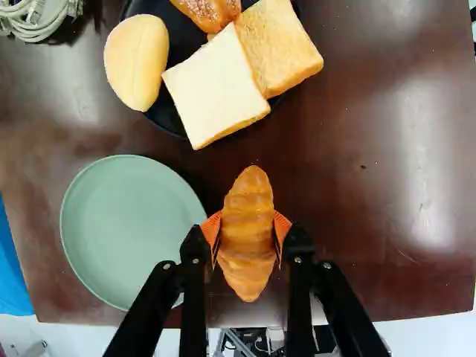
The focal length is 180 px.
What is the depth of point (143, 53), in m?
0.208
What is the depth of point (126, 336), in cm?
8.1
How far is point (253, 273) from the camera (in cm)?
16.7
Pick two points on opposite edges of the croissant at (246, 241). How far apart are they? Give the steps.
Actual size ≈ 13.6 cm
Endpoints: (246, 169), (246, 301)
Apparent size = 301 − 169 = 132 px
